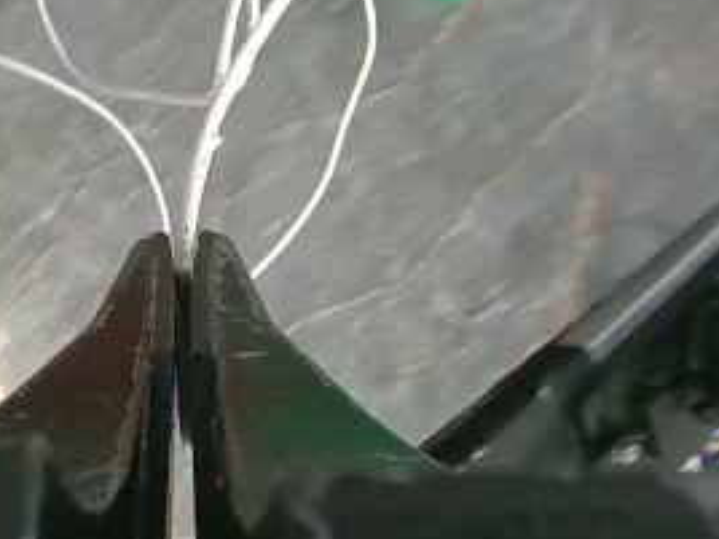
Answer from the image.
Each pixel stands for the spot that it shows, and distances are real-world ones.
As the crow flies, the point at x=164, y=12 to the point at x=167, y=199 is 6 centimeters.
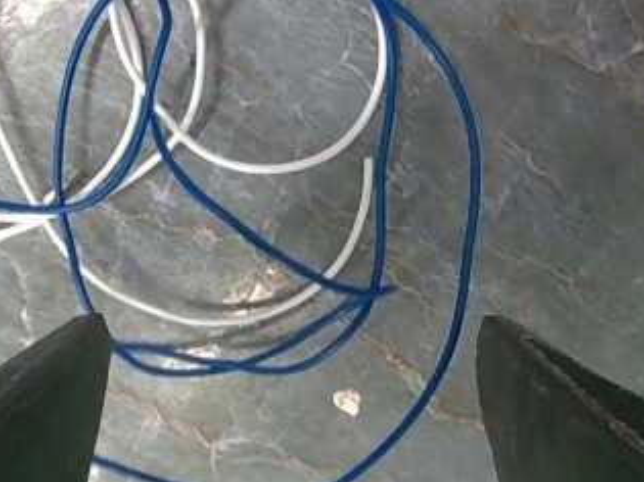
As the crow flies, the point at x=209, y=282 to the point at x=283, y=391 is 3 centimeters.
